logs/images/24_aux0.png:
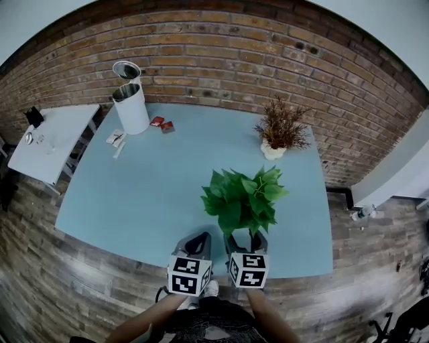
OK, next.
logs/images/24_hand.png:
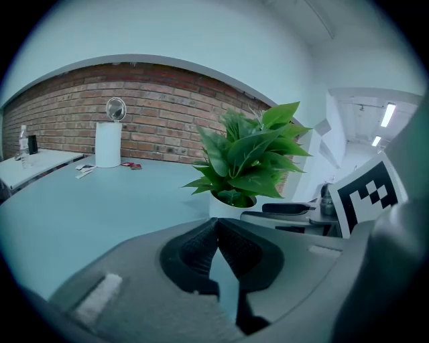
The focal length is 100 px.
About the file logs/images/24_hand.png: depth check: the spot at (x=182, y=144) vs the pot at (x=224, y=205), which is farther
The spot at (x=182, y=144).
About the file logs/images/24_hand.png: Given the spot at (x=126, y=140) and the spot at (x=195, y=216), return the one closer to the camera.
The spot at (x=195, y=216).
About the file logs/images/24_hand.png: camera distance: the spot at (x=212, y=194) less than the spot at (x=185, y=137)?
Yes.
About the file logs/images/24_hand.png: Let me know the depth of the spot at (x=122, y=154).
Around 54.4 centimeters.
